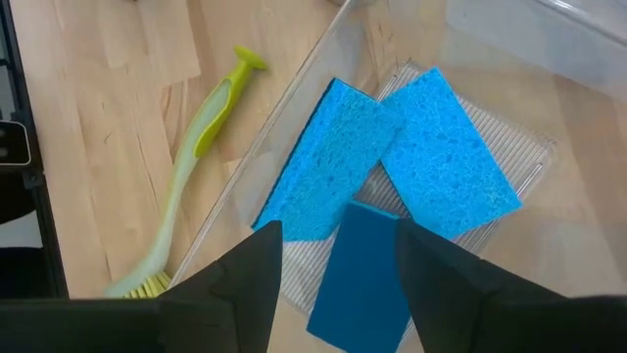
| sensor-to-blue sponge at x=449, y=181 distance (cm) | 20.5 |
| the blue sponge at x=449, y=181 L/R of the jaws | right |
